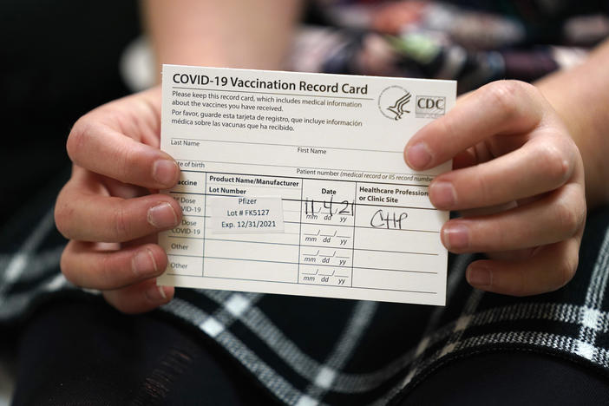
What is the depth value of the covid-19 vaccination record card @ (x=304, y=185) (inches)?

Looks like 10.5 inches.

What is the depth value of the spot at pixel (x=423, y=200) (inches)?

Looks like 10.4 inches.

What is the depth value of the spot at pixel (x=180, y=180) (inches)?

Looks like 10.6 inches.

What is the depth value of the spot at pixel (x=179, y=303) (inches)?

Looks like 11.8 inches.

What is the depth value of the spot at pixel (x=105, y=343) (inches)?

Looks like 11.3 inches.

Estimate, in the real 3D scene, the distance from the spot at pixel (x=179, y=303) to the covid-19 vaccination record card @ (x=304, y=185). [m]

Roughly 0.073 meters in a straight line.

